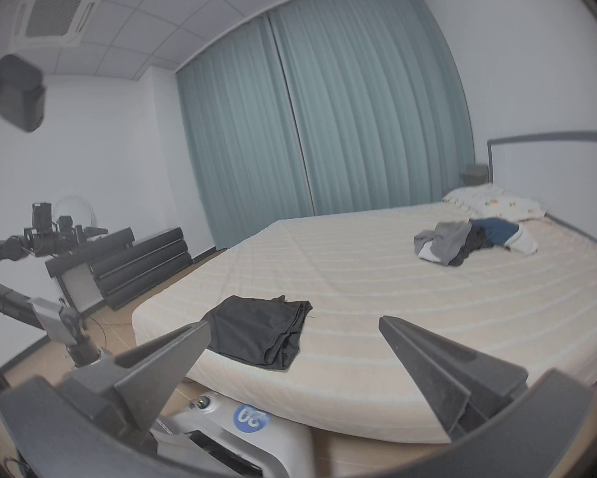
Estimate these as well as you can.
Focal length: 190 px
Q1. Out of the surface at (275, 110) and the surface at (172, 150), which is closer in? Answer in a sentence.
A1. Comparing how far the surface at (275, 110) and the surface at (172, 150) are from the camera, the nearer is the surface at (275, 110).

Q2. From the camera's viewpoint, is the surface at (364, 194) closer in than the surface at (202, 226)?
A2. Yep.

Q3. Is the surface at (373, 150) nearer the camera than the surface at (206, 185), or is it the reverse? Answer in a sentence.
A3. Comparing how far the surface at (373, 150) and the surface at (206, 185) are from the camera, the nearer is the surface at (373, 150).

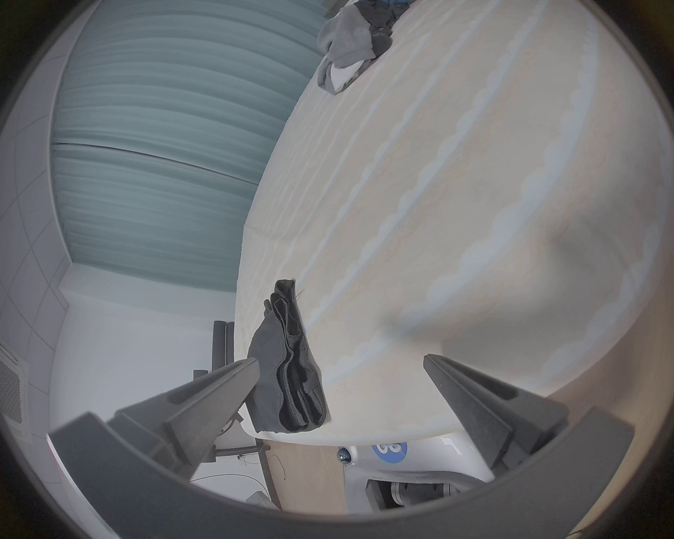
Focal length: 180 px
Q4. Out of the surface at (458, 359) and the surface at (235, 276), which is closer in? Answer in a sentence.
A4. Comparing how far the surface at (458, 359) and the surface at (235, 276) are from the camera, the nearer is the surface at (458, 359).

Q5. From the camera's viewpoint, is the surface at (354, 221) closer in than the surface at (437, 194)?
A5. Nope.

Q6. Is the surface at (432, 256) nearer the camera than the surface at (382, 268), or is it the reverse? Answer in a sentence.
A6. Comparing how far the surface at (432, 256) and the surface at (382, 268) are from the camera, the nearer is the surface at (432, 256).

